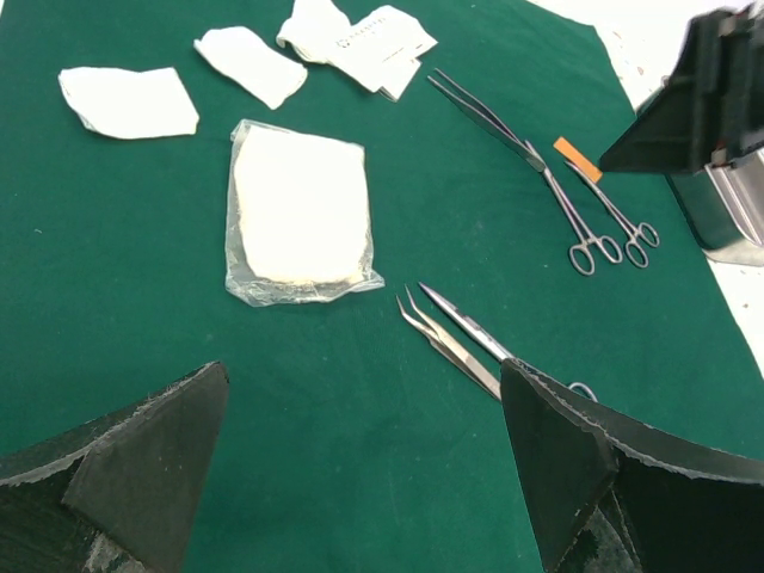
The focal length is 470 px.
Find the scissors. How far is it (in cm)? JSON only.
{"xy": [642, 232], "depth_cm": 46.3}
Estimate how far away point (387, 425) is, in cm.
26.1
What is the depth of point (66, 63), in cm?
26.8
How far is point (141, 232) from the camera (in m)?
0.246
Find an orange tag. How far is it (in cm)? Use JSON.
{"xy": [574, 155], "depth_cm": 46.7}
